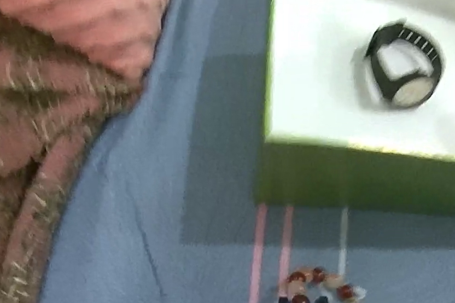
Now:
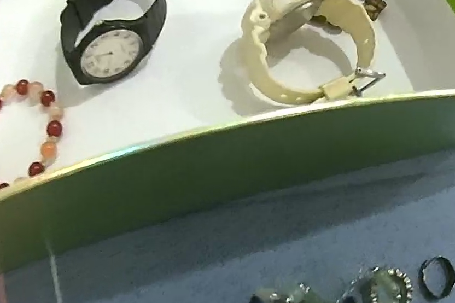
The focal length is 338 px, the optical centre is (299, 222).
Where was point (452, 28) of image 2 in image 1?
out of view
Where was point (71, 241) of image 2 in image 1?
[381, 201]
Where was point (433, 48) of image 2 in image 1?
out of view
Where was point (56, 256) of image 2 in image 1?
[348, 208]
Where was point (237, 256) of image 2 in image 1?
out of view
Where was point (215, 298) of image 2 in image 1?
[446, 270]
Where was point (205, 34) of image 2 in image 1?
[451, 101]
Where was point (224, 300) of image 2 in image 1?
[450, 273]
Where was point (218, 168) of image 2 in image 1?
out of view
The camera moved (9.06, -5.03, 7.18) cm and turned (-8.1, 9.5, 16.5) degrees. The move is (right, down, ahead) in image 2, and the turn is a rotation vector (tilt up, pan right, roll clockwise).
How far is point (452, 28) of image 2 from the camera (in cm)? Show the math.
In image 1: out of view, so can't triangulate
Estimated depth ≈ 15.6 cm
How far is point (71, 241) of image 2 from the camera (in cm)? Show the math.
In image 1: (381, 201)
Lens distortion: too large to triangulate
Estimated depth ≈ 10.4 cm
